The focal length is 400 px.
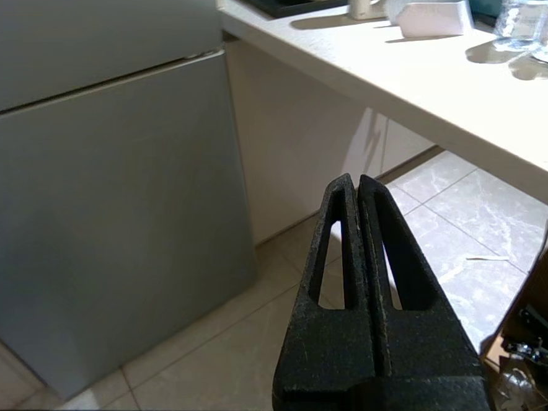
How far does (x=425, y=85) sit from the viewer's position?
0.549 metres

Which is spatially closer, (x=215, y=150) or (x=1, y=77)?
(x=1, y=77)

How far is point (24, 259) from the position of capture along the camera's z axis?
2.760ft

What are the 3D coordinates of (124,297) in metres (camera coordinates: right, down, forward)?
(-0.361, 0.226, 1.037)

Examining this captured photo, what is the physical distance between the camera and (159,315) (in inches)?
45.22

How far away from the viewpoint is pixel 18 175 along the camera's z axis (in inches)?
29.42

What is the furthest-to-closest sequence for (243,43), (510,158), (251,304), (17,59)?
1. (251,304)
2. (243,43)
3. (17,59)
4. (510,158)

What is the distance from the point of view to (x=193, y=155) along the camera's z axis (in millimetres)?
919

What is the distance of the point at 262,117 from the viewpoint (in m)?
1.075

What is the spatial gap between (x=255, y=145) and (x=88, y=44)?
0.505 metres

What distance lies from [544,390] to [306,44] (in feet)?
3.467

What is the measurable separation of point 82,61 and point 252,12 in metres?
0.334

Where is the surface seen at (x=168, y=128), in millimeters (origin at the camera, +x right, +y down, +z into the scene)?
(-211, -158, 848)

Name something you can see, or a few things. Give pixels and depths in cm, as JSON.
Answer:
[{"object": "counter", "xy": [482, 100], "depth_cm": 51.2}, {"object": "tiled floor", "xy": [457, 224], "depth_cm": 146.9}]

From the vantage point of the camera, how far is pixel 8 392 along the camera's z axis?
112.4 centimetres

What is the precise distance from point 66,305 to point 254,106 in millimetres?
640

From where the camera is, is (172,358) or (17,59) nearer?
(17,59)

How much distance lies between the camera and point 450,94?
20.77 inches
